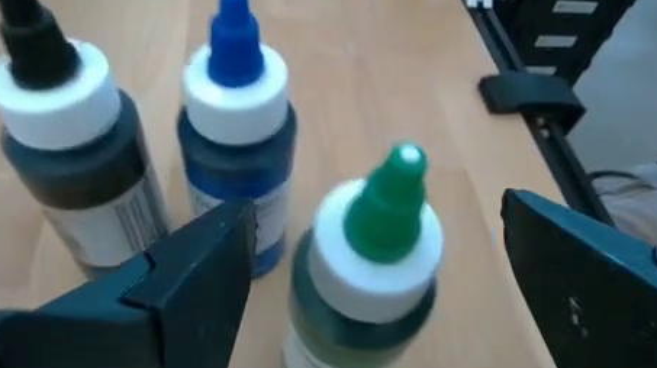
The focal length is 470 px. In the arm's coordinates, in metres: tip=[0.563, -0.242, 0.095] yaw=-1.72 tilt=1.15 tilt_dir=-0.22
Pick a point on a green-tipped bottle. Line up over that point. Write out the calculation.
Green-tipped bottle: at (373, 248)
Where the gripper would land: (329, 338)
Offset right in the image ≈ -0.004 m
Offset up in the image ≈ -0.019 m, ignoring height (the point only appears above the landing spot because of the viewpoint)
Image right, in the arm's axes = (cos(yaw), sin(yaw)) = (cos(-1.72), sin(-1.72)) = (-0.149, -0.989)
Image up, in the arm's axes = (-sin(yaw), cos(yaw)) = (0.989, -0.149)
Move = offset right · image right + offset up · image up = -0.004 · (-0.149, -0.989) + (-0.019) · (0.989, -0.149) = (-0.018, 0.007) m
New position = tip + move = (0.563, -0.242) + (-0.018, 0.007) = (0.545, -0.235) m
Length of the move = √((-0.018)² + 0.007²) = 0.019 m
Lined up before moving (within 0.02 m)? 0.019 < 0.02, so yes
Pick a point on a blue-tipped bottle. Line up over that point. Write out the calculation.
Blue-tipped bottle: at (238, 103)
Where the gripper would land: (329, 338)
Offset right in the image ≈ -0.034 m
Offset up in the image ≈ 0.019 m
Image right, in the arm's axes = (cos(yaw), sin(yaw)) = (cos(-1.72), sin(-1.72)) = (-0.149, -0.989)
Image up, in the arm's axes = (-sin(yaw), cos(yaw)) = (0.989, -0.149)
Move = offset right · image right + offset up · image up = -0.034 · (-0.149, -0.989) + 0.019 · (0.989, -0.149) = (0.024, 0.031) m
New position = tip + move = (0.563, -0.242) + (0.024, 0.031) = (0.587, -0.211) m
Length of the move = √(0.024² + 0.031²) = 0.039 m
Lined up before moving (within 0.02 m)? 0.039 ≥ 0.02, so no
